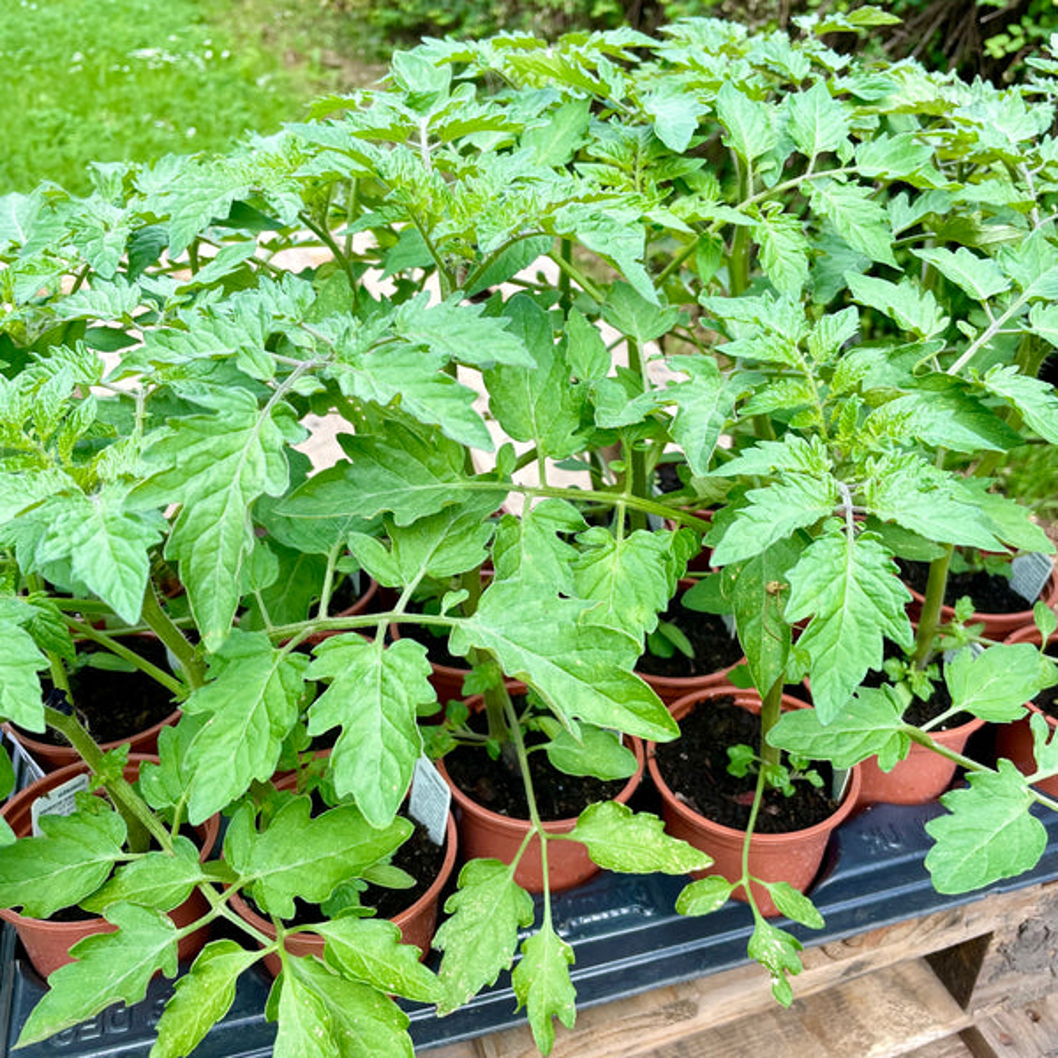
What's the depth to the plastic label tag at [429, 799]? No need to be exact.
around 726 mm
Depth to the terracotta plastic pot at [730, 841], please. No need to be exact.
around 732 mm
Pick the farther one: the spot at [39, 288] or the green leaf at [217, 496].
the spot at [39, 288]
